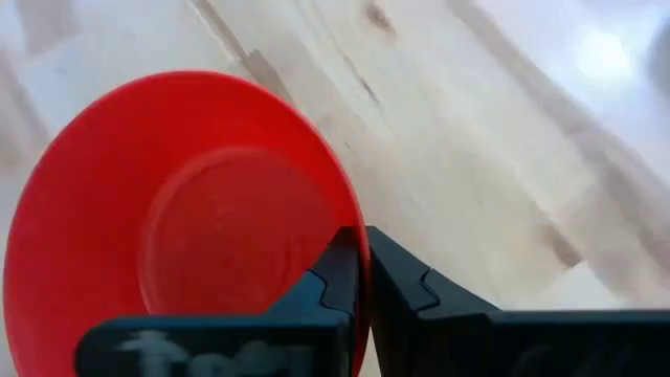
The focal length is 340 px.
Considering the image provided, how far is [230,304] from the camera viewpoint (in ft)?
0.431

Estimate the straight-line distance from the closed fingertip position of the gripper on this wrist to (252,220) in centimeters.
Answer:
4.8

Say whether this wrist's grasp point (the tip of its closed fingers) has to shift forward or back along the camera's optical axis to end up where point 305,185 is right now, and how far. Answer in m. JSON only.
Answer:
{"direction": "forward", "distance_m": 0.021}

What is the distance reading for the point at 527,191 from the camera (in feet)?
0.521

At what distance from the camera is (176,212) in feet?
0.448

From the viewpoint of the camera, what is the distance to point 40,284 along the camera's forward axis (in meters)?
0.111

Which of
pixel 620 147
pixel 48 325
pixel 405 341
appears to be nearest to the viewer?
pixel 405 341

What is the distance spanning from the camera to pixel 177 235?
136 millimetres

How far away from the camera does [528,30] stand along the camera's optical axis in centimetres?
17.5

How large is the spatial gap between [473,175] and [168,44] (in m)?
0.169

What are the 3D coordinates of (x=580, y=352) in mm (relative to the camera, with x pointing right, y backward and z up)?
(26, -35, -17)

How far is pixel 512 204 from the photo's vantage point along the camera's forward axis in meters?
0.158

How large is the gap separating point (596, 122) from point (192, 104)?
18.4 cm

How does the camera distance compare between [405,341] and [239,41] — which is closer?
[405,341]

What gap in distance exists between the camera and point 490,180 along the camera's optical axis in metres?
0.160

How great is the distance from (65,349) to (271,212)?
7.9 centimetres

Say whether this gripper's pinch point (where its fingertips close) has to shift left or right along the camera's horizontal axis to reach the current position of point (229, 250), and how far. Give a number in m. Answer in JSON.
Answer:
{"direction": "left", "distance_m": 0.051}

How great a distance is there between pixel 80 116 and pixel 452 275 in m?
0.156

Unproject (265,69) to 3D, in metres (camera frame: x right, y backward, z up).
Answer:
(-0.035, -0.173, 0.059)

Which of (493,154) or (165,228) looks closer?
(165,228)

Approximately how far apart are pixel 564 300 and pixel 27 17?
0.304 m

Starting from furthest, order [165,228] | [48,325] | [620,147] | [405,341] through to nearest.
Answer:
[620,147] → [165,228] → [48,325] → [405,341]

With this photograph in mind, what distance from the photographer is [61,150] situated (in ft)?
0.371

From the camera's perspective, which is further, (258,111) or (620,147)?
(620,147)

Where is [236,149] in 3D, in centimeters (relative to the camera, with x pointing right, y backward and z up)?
(-3.8, -13.3, 1.4)

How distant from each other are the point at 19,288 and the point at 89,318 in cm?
2.3

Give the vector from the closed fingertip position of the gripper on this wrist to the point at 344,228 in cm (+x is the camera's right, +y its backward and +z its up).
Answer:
(-0.7, 0.5, 0.6)
